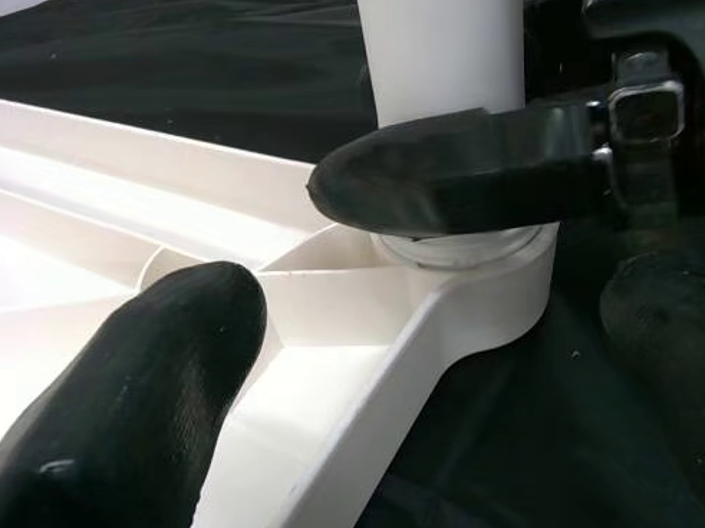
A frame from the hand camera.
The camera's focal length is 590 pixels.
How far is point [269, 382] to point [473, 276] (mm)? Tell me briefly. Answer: I get 72 mm.
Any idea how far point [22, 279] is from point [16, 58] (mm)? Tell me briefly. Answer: It comes to 227 mm.
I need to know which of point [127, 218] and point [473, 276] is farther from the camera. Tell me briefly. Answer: Point [127, 218] is further.
